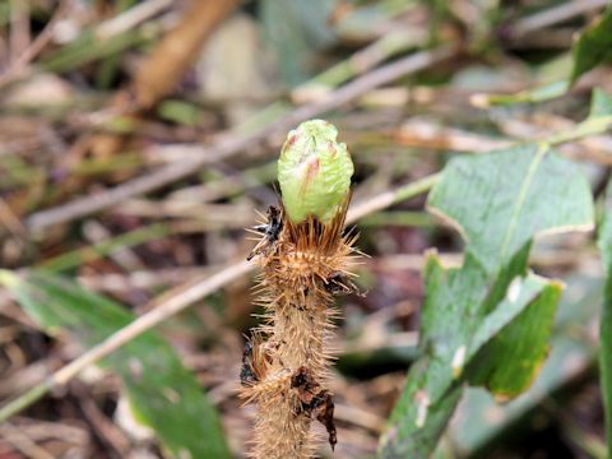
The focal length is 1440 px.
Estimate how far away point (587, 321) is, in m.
0.560
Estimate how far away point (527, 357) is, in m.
0.404
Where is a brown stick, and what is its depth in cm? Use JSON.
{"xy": [236, 142], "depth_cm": 60.6}
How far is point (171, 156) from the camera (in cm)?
63.5
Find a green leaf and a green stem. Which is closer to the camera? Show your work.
Green leaf: at (510, 200), depth ≈ 42.1 cm
Green stem: at (105, 247), depth ≈ 60.7 cm
Compare the depths: 42.1 < 60.7
Answer: green leaf
